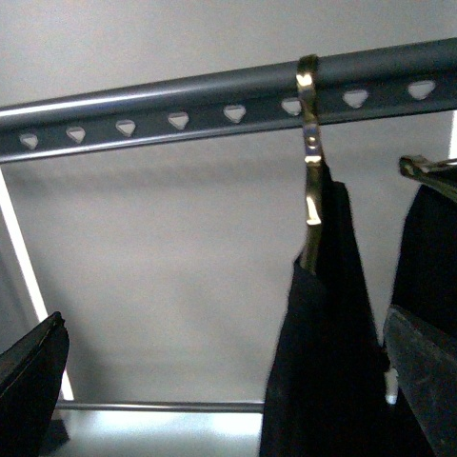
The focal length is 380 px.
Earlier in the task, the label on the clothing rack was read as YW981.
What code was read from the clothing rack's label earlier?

YW981

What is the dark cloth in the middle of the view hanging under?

The dark cloth is hanging under a brass-coloured hook on the upper rail.

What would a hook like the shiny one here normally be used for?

Hanging things up

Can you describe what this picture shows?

Dark fabric hangs from metallic hooks near a dark rail with a row of cut-out holes, in front of a plain grey panel, with dark gripper fingers at the lower edges.

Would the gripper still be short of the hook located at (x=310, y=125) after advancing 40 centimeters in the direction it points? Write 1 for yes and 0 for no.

0

